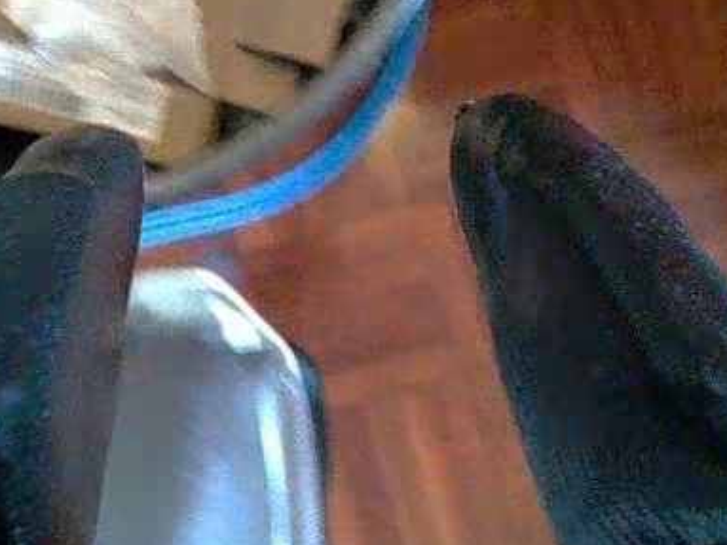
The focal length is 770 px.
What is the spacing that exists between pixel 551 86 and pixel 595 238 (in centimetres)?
51.8

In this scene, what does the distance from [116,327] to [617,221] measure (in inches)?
1.91

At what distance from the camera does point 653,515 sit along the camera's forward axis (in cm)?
6.5

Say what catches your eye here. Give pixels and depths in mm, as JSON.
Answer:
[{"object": "bin", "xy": [340, 78], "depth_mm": 240}]

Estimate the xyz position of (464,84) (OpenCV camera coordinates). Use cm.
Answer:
(7.1, -13.5, 55.2)

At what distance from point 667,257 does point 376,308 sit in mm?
490

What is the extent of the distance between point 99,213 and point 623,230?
0.048 meters

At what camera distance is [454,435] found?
563 millimetres

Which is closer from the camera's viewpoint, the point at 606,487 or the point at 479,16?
the point at 606,487

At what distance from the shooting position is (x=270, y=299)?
555 mm

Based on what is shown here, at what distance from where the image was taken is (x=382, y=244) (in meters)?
0.551

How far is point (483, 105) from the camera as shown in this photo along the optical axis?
0.094 m

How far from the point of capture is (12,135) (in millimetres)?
353

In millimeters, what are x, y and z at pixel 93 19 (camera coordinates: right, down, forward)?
(-128, -120, 347)

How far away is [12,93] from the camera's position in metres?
0.342

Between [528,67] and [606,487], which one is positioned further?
[528,67]

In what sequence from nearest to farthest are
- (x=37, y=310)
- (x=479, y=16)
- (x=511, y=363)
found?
(x=37, y=310) < (x=511, y=363) < (x=479, y=16)

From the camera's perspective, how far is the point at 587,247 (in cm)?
6.9
